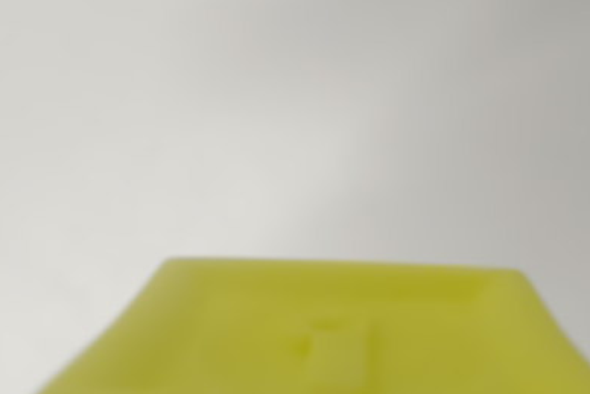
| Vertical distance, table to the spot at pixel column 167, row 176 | 0 centimetres |
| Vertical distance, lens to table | 36 centimetres |
